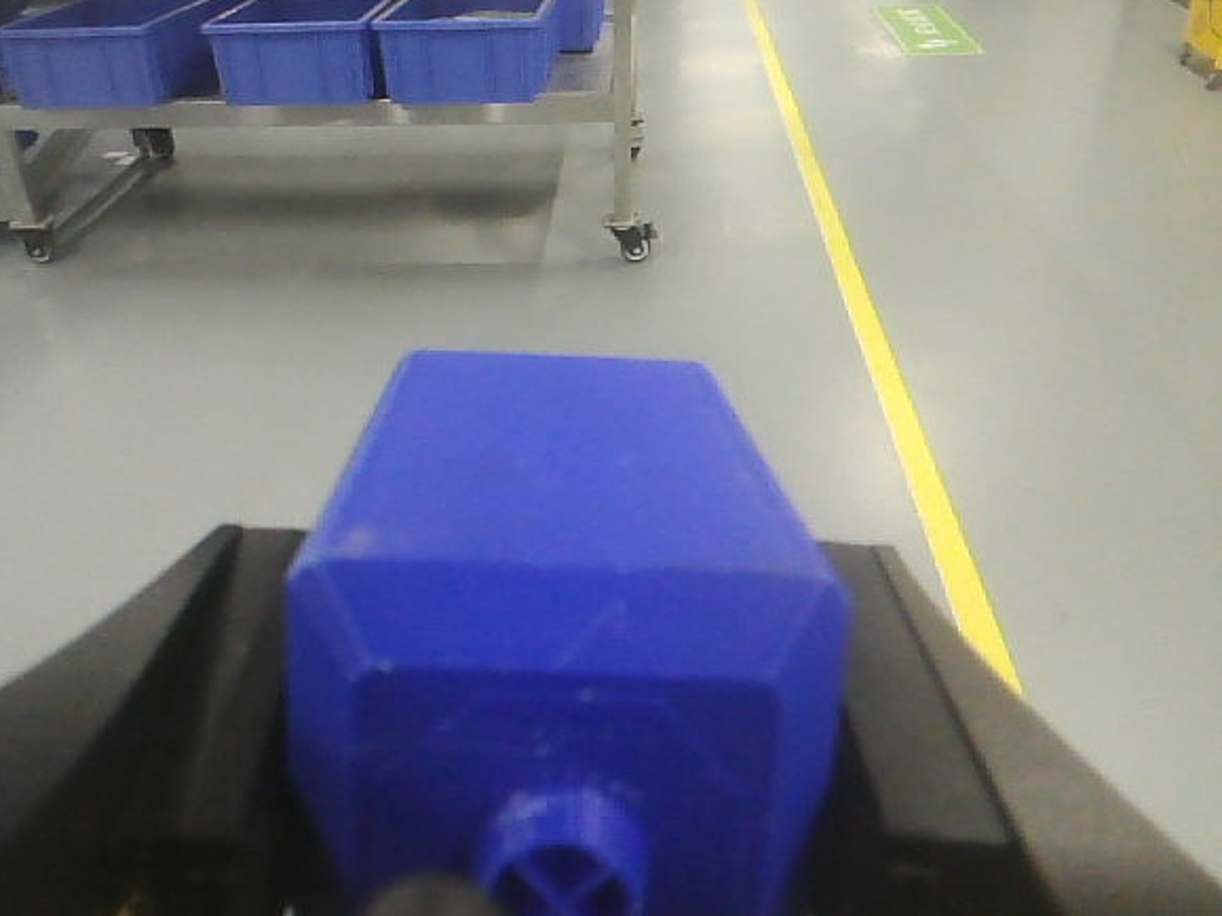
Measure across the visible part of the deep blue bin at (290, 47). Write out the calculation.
Actual size ≈ 32.7 cm
Opposite edges: (214, 49), (374, 45)
Size in pixels = √((374 - 214)² + (49 - 45)²) = 160 px
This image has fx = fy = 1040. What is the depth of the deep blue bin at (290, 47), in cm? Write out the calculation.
Depth = focal length · actual size / size in pixels = 1040 · 32.7 / 160 = 212.6 cm
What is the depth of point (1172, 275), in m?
2.211
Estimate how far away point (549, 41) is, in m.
2.274
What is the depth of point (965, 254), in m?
2.327
